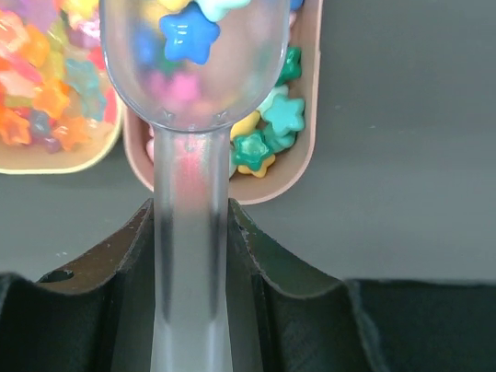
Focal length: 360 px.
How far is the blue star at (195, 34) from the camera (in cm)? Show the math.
True size: about 1.6 cm
Endpoints: (165, 49), (216, 24)
Size in pixels = sqrt((216 - 165)^2 + (49 - 24)^2) = 57 px
Depth = focal length * true size / size in pixels = 360 * 1.6 / 57 = 10.1 cm
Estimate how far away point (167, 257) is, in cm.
12.3
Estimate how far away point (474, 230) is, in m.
0.256
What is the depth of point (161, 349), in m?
0.127
